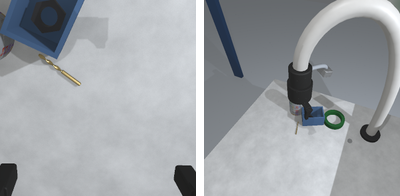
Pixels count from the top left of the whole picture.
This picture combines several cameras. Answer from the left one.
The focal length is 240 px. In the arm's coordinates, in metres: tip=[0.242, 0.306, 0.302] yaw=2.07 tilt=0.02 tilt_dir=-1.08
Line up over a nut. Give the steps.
Nut: pixel (39, 20)
Going straight down, the gripper lands at: (89, 76)
Gap right in the image ≈ -0.065 m
Gap up in the image ≈ 0.080 m
Image right, in the arm's axes = (cos(yaw), sin(yaw)) = (cos(2.07), sin(2.07)) = (-0.479, 0.878)
Image up, in the arm's axes = (-sin(yaw), cos(yaw)) = (-0.878, -0.479)
Move = gap right × image right + gap up × image up = -0.065 × (-0.479, 0.878) + 0.080 × (-0.878, -0.479) = (-0.039, -0.095) m
Goal = tip + move = (0.242, 0.306) + (-0.039, -0.095) = (0.203, 0.211) m
Distance to move = √((-0.039)² + (-0.095)²) = 0.103 m
Already lined up (within 0.02 m)? 0.103 ≥ 0.02, so no
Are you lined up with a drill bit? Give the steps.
Drill bit: pixel (60, 70)
Going straight down, the gripper lands at: (89, 76)
Gap right in the image ≈ -0.041 m
Gap up in the image ≈ 0.011 m
Image right, in the arm's axes = (cos(yaw), sin(yaw)) = (cos(2.07), sin(2.07)) = (-0.479, 0.878)
Image up, in the arm's axes = (-sin(yaw), cos(yaw)) = (-0.878, -0.479)
Move = gap right × image right + gap up × image up = -0.041 × (-0.479, 0.878) + 0.011 × (-0.878, -0.479) = (0.010, -0.041) m
Goal = tip + move = (0.242, 0.306) + (0.010, -0.041) = (0.252, 0.265) m
Distance to move = √(0.010² + (-0.041)²) = 0.042 m
Lined up (within 0.02 m)? 0.042 ≥ 0.02, so no
